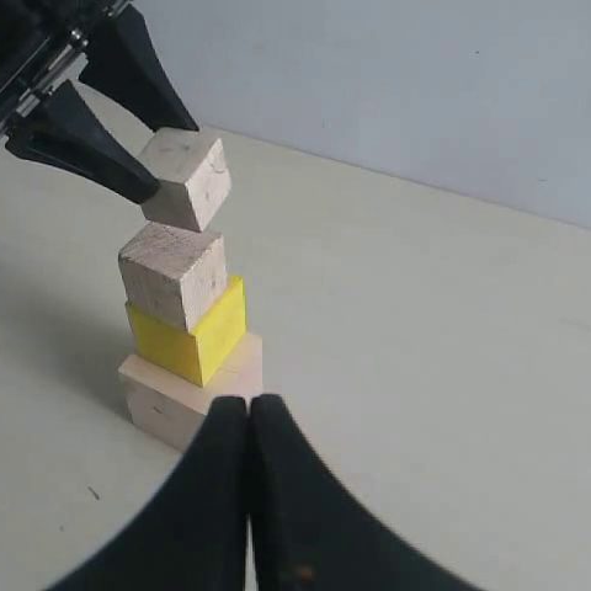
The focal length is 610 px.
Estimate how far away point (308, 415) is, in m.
0.510
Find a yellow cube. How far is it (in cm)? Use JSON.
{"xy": [195, 353], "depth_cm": 41.0}
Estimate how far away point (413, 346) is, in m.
0.555
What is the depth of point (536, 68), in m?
0.574
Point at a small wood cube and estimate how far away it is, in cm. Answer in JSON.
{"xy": [186, 160], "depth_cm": 31.4}
